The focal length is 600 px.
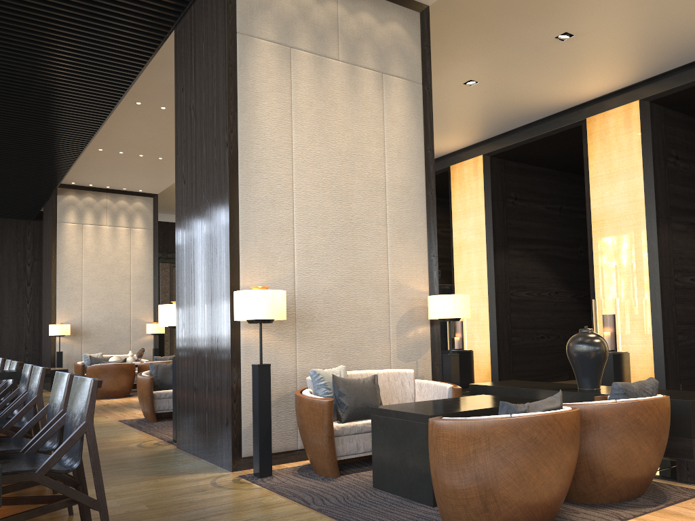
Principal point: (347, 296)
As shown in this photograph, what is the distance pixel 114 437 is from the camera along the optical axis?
20.2 ft

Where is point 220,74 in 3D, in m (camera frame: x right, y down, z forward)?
(-1.00, -1.74, 4.73)

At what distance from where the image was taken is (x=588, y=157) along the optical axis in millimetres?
9067

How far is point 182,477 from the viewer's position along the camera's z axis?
4.28m

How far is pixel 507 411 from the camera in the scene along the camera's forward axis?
289cm

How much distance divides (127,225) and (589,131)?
9231mm

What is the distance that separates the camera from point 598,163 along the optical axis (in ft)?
29.3

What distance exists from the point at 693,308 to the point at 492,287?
3154 millimetres

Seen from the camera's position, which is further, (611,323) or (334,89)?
(611,323)

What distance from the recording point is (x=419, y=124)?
5732mm

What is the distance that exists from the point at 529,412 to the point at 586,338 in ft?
6.50

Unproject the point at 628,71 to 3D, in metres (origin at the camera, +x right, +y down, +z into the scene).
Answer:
(3.73, -2.99, 7.99)

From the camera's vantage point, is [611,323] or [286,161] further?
[611,323]

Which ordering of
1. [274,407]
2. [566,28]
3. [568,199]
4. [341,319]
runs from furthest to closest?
[568,199], [566,28], [341,319], [274,407]

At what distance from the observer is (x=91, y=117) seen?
26.1 ft

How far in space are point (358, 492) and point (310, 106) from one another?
3.13 m

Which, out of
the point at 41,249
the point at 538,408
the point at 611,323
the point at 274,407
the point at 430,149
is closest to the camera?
the point at 538,408

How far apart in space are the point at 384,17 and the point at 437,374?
11.0 ft

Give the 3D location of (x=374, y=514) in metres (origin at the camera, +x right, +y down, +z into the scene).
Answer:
(0.15, 1.20, 3.30)

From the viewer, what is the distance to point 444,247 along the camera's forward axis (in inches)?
552

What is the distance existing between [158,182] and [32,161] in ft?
8.94

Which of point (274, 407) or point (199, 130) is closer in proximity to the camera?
point (274, 407)

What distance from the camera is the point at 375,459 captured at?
3.86 meters
